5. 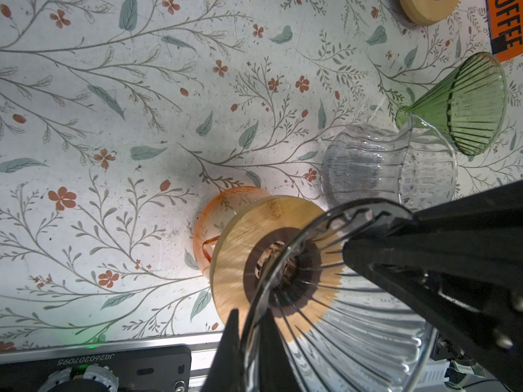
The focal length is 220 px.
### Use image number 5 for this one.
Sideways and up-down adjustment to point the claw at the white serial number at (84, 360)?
15.3 centimetres to the left / 13.5 centimetres down

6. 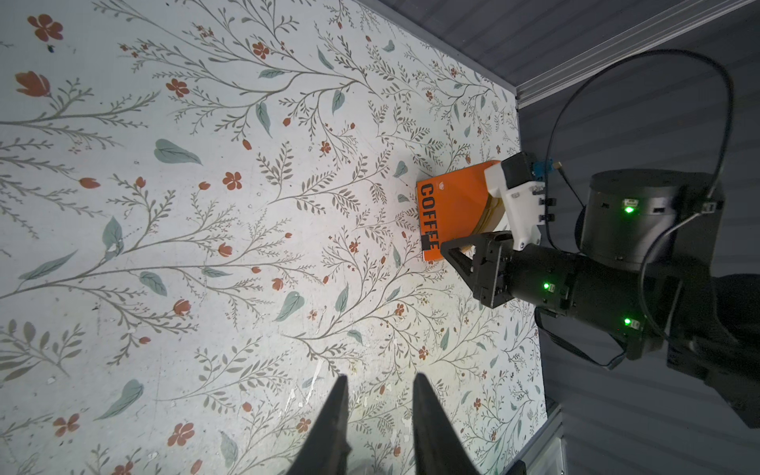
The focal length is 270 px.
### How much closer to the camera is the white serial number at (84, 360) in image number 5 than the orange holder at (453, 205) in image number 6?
14.1 centimetres

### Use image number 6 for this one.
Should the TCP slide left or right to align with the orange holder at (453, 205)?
right

